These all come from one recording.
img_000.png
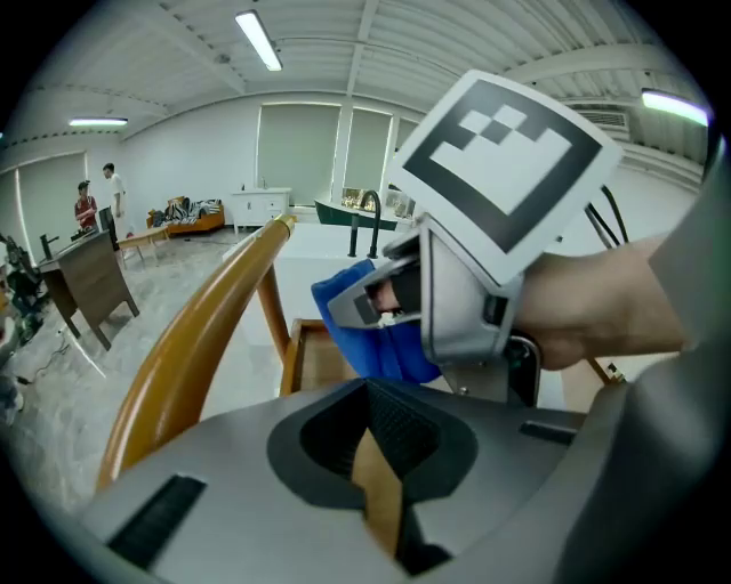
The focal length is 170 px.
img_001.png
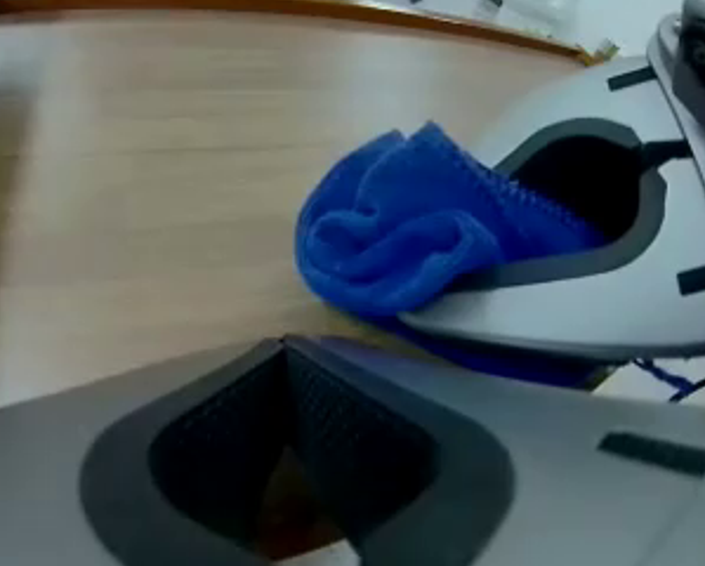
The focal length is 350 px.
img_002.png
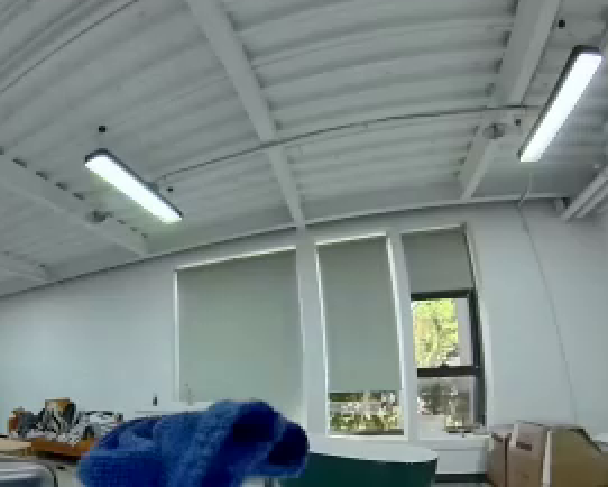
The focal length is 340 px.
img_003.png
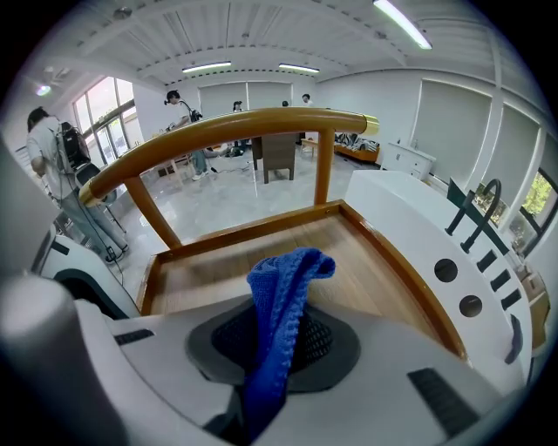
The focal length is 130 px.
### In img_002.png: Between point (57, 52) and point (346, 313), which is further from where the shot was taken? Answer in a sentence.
The farther one is point (346, 313).

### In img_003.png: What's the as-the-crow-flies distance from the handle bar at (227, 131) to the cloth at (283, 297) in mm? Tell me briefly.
Looks like 141 mm.

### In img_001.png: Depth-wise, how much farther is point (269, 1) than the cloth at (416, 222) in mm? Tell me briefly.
87 mm, approximately.

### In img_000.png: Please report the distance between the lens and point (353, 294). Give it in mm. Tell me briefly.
Roughly 124 mm.

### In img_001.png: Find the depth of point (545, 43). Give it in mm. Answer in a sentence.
It's about 346 mm away.

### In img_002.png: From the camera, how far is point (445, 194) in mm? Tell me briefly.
Roughly 3879 mm.

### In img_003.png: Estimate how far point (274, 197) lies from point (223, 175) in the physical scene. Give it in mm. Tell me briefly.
1317 mm or so.

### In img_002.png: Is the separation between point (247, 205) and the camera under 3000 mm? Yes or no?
No.

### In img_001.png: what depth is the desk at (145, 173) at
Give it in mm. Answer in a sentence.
Its depth is about 132 mm.

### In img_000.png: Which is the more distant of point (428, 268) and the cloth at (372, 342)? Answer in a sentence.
The cloth at (372, 342) is the farther one.

